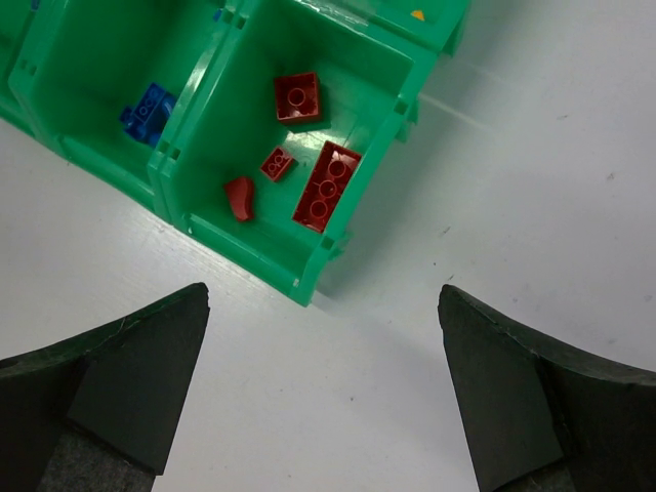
how far from the blue lego @ (145, 122) are the gripper tips right now
(Unit: cm)
25.1
